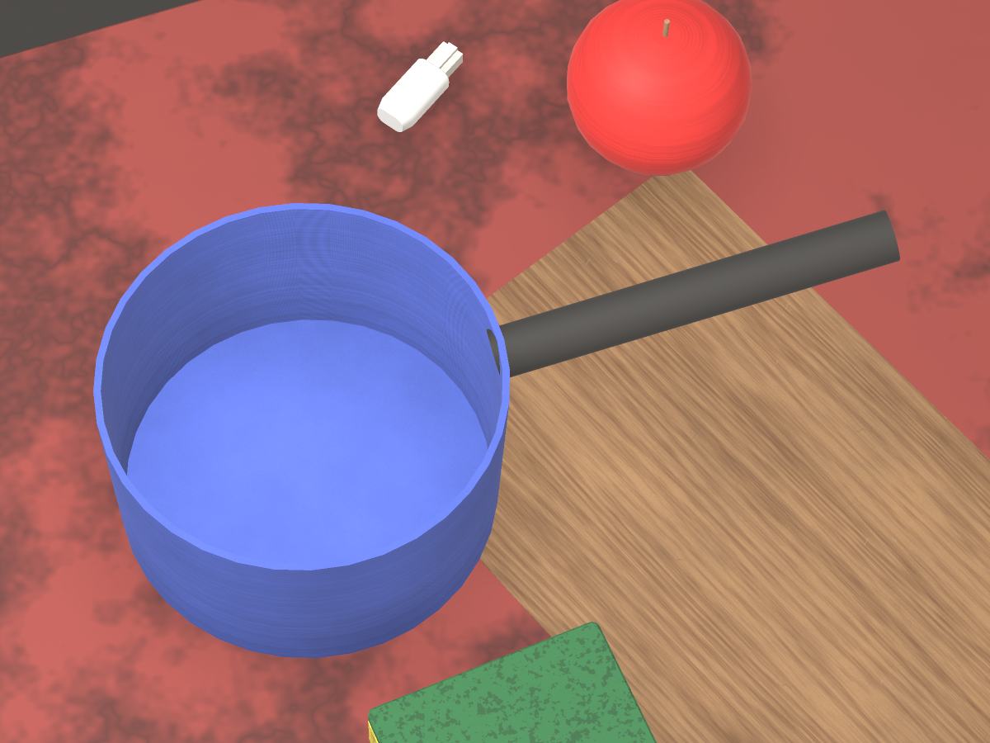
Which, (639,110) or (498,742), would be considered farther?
(639,110)

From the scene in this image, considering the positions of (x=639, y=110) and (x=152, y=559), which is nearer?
(x=152, y=559)

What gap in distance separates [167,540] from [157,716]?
92 millimetres

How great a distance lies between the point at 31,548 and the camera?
1.292 meters

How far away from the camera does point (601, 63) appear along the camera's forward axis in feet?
4.381

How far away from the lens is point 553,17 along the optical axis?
1.429m

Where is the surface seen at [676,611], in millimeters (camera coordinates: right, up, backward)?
(78, -103, -1285)

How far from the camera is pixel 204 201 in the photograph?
4.515 ft

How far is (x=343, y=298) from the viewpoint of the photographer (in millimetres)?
1325

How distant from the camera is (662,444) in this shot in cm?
132.2

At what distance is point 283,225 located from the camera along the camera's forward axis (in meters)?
1.274

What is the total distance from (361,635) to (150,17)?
0.341 meters

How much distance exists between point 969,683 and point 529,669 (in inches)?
7.49

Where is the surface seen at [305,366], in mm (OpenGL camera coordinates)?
(-84, 2, -1332)

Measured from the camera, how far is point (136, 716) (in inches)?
49.47

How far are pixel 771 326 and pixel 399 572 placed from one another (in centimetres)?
23.6
